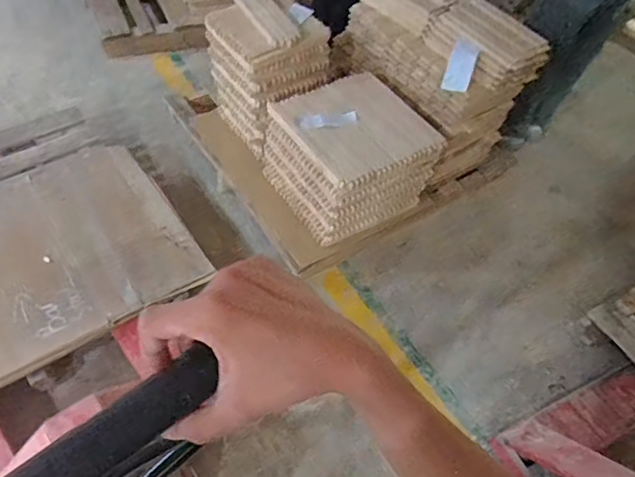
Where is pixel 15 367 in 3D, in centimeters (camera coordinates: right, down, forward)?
(-86.0, 36.4, 135.2)

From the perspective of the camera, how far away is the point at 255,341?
0.872 ft

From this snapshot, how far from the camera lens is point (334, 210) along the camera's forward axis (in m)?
1.669

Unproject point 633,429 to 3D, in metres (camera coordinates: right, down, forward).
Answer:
(0.996, 0.611, 1.683)

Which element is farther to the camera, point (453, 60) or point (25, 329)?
point (453, 60)

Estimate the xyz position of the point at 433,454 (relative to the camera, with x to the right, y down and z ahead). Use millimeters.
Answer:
(75, 141, 330)

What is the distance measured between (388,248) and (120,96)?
143.3 centimetres

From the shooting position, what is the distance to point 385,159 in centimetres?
168.2

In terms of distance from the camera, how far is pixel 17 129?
2017mm

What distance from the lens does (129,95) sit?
236.3 centimetres

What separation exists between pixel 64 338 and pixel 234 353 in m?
1.363

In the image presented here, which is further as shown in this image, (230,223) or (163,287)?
(230,223)

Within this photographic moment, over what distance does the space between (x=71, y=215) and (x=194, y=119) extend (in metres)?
0.735

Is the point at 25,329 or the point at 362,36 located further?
the point at 362,36

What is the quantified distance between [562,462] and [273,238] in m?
1.132

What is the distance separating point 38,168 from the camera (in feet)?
6.099

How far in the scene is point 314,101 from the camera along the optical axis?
185.1cm

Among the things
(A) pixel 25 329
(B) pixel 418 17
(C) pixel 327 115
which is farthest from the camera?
(B) pixel 418 17

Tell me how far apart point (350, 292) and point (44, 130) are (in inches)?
54.25

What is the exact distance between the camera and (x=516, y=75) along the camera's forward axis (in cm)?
179.4

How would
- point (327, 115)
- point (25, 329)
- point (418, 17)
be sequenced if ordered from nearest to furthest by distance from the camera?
1. point (25, 329)
2. point (327, 115)
3. point (418, 17)

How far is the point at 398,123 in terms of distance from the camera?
173.9 centimetres

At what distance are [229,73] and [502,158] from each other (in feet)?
3.888
